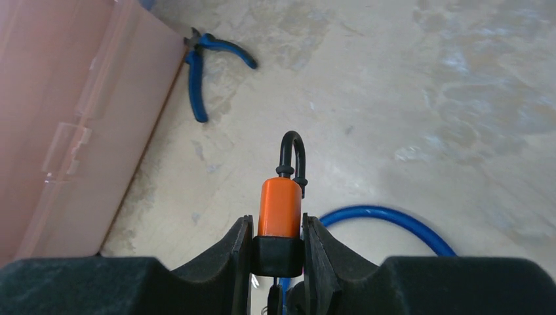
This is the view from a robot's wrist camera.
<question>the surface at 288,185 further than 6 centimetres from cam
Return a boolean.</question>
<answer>True</answer>
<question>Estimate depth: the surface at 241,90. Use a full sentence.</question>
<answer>The surface at 241,90 lies at roughly 37 centimetres from the camera.</answer>
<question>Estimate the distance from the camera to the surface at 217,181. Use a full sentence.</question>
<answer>The depth of the surface at 217,181 is 37 centimetres.</answer>
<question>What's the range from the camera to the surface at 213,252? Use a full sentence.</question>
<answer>Judging by eye, the surface at 213,252 is 9 centimetres from the camera.</answer>
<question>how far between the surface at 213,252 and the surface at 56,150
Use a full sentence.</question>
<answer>The estimated distance from the surface at 56,150 to the surface at 213,252 is 37 centimetres.</answer>
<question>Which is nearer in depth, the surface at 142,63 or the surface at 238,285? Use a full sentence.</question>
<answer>In this photo, of the surface at 142,63 and the surface at 238,285, the one closer to the camera is the surface at 238,285.</answer>
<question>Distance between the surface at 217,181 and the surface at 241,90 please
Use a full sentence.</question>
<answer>The Euclidean distance from the surface at 217,181 to the surface at 241,90 measures 12 centimetres.</answer>
